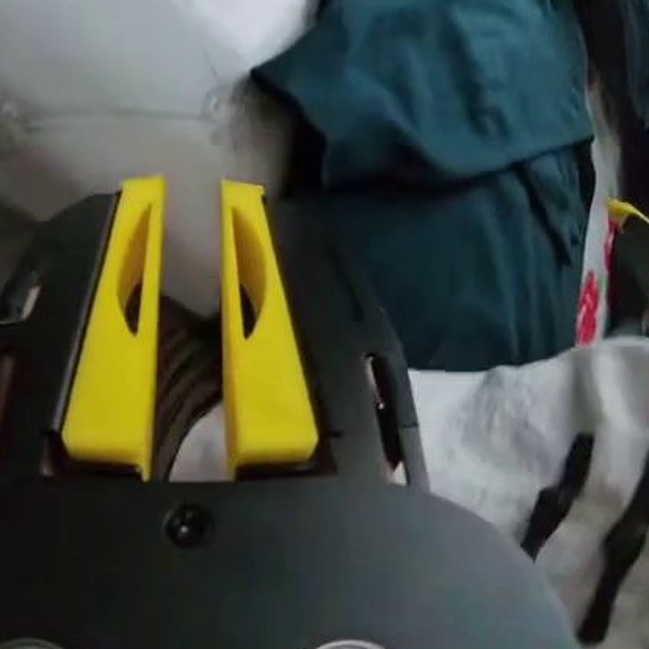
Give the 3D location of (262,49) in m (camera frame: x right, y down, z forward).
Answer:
(-0.029, -0.149, 0.208)

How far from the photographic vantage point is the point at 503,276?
397 mm

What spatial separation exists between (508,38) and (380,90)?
0.247m

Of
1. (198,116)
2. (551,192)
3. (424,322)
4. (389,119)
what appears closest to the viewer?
(198,116)

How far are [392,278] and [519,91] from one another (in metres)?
0.270

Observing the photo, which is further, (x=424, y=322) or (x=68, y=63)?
(x=424, y=322)

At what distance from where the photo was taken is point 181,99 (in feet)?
0.603

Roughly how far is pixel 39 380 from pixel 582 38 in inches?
30.11

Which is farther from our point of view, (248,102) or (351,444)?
(248,102)

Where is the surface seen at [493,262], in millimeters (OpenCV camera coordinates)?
(149, -46, 383)

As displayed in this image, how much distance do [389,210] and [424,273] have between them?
56 millimetres

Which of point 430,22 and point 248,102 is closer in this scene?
point 248,102

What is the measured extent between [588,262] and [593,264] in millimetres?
29

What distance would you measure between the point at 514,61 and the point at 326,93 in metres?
0.292

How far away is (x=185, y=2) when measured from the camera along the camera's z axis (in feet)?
0.573

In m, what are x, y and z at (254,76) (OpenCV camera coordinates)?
(-0.033, -0.129, 0.204)

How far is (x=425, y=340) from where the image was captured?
0.336m

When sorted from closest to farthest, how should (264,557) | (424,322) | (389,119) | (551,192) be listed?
(264,557) < (389,119) < (424,322) < (551,192)

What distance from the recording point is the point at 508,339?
0.414 metres

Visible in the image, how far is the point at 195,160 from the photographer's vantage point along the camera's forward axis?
0.645ft

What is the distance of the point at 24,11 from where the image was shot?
12.6cm

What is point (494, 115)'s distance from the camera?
0.363m

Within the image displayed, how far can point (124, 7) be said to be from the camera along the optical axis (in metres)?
0.155
